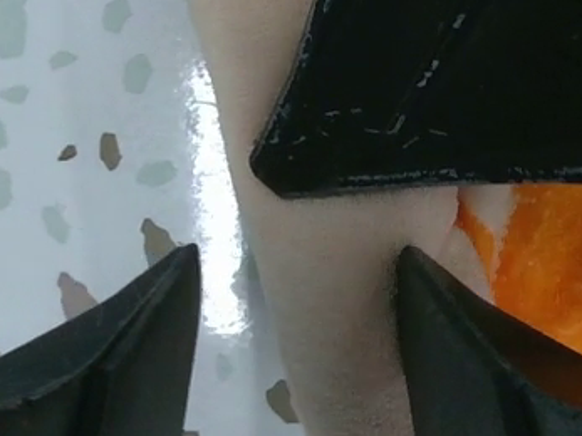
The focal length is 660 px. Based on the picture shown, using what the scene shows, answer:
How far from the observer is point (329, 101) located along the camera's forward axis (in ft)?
0.399

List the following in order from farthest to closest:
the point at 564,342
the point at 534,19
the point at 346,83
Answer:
the point at 564,342
the point at 346,83
the point at 534,19

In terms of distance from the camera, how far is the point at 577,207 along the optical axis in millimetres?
163

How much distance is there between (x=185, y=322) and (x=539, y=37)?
0.082 m

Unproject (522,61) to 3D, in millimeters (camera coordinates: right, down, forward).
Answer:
(35, -24, 98)

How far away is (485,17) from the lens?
0.097m

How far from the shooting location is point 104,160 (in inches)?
7.20

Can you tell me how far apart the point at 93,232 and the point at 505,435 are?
5.65 inches

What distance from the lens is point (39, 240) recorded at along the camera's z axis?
19.1 cm

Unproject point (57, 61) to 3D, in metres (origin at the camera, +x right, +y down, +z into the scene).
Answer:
(-0.064, -0.043, 0.178)

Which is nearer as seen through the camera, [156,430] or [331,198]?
[156,430]

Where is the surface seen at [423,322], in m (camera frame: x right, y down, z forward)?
(0.023, 0.018, 0.115)

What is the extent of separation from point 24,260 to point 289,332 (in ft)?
0.287

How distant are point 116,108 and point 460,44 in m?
0.107

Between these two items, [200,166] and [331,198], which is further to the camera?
[200,166]

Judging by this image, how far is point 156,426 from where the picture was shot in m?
0.106

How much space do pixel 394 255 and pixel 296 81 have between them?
45 mm

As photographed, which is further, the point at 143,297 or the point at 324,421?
the point at 324,421

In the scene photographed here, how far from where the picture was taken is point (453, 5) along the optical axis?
0.098 meters

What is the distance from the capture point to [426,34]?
0.340 ft

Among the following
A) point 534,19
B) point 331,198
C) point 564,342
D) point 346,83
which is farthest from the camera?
point 564,342

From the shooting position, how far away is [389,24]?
107 millimetres

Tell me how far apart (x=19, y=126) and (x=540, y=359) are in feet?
0.502
